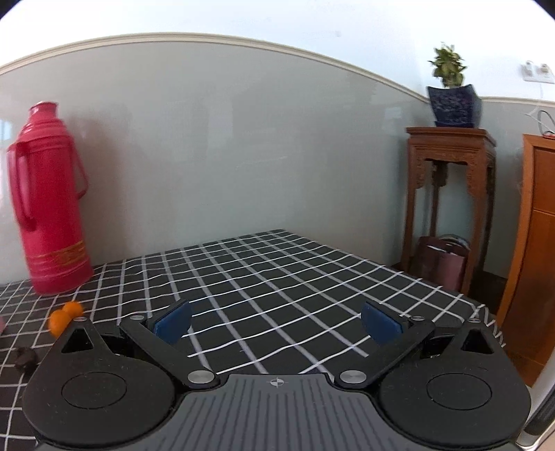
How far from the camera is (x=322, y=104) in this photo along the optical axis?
71.9cm

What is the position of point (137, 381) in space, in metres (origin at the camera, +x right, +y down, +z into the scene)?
(-0.034, 0.035, 0.050)

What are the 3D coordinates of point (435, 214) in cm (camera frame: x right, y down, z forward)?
(73.7, -11.6, 103.8)

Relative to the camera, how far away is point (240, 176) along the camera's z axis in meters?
0.640

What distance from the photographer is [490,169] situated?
28.98 inches

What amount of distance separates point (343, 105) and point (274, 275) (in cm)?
64.5

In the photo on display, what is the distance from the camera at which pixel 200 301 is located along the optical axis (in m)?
0.351

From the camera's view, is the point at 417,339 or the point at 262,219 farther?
the point at 262,219

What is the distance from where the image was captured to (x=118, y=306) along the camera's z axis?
0.323 m

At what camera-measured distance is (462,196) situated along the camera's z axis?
96.7cm

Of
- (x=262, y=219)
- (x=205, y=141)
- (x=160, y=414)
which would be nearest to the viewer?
(x=160, y=414)

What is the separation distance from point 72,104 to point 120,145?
17.2 centimetres

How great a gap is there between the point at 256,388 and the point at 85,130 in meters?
0.623

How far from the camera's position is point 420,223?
1060 millimetres

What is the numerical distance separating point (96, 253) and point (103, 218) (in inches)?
3.23

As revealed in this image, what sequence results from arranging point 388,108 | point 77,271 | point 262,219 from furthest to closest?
1. point 388,108
2. point 262,219
3. point 77,271

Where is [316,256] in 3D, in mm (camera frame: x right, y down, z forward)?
(79, 33, 503)

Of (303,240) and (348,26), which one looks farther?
(348,26)

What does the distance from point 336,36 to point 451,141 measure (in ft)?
1.787

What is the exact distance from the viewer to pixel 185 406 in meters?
0.045

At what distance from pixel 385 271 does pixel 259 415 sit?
1.357 feet

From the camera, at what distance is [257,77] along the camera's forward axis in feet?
1.969

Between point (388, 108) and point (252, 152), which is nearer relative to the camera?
point (252, 152)
